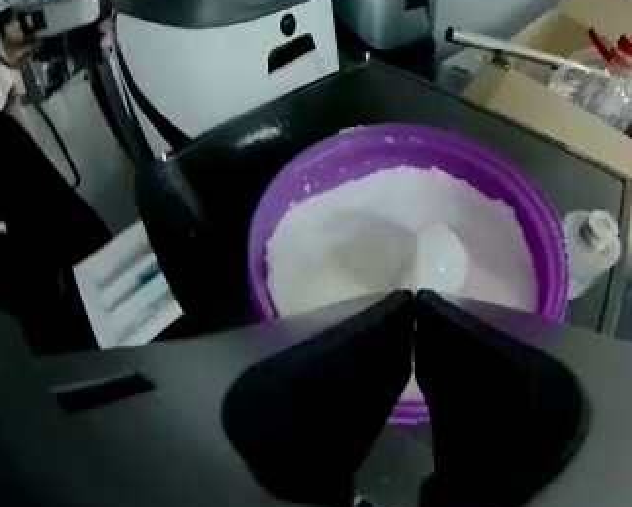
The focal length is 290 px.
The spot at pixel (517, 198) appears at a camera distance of 15.2 cm.
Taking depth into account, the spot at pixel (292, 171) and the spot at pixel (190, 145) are 34.8 cm apart.
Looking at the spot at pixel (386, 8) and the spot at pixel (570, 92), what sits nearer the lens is the spot at pixel (570, 92).
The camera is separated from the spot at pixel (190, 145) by 45.1 cm.
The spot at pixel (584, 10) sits 49.7 cm from the camera.
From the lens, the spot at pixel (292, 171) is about 17.6 cm away.
